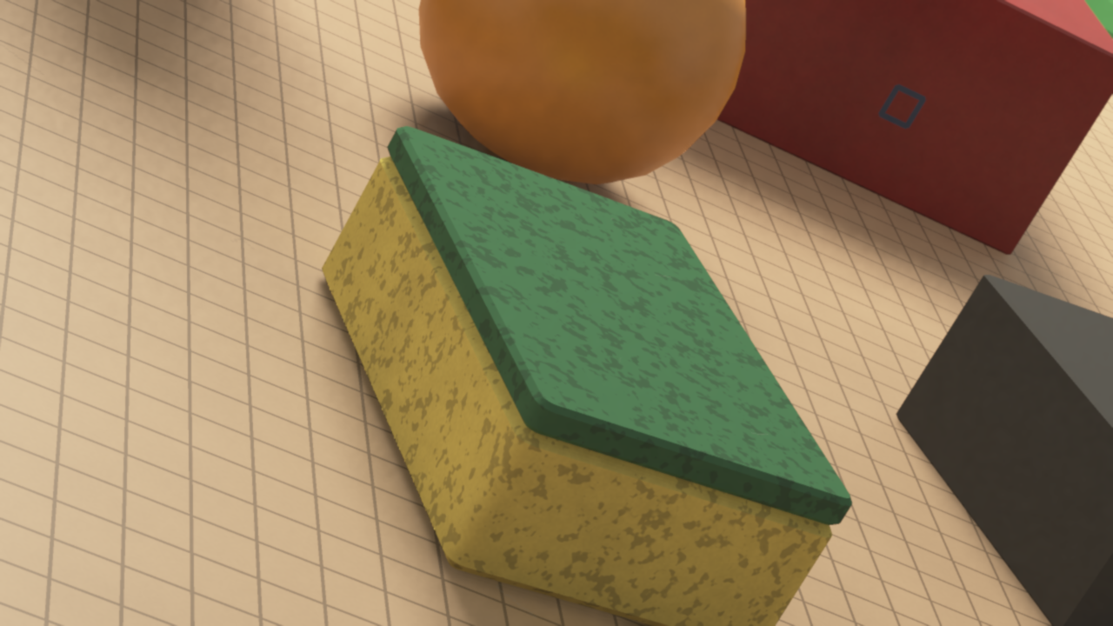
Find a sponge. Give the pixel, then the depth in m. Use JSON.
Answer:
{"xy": [576, 394], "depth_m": 0.510}

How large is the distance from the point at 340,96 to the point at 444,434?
0.178m

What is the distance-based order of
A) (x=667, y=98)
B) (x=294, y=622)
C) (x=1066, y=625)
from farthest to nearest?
(x=667, y=98)
(x=1066, y=625)
(x=294, y=622)

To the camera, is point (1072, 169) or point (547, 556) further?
point (1072, 169)

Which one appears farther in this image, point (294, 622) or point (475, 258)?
point (475, 258)

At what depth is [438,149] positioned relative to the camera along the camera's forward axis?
0.580 m

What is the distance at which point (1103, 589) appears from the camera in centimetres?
62.0

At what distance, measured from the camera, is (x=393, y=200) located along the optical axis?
0.572m

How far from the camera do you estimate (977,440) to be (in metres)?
0.660

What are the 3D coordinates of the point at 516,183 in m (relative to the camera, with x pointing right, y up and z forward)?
(-0.008, 0.025, 0.585)

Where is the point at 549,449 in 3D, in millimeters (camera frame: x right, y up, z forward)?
(-1, -23, 505)

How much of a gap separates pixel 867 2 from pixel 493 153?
147 mm

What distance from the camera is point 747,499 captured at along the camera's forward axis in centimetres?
52.3

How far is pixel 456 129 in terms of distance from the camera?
2.319ft

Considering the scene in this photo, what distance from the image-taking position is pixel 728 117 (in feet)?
2.679

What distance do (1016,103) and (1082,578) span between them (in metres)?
0.231

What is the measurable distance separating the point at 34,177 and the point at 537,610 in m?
0.131

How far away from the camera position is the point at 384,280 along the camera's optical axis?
565mm
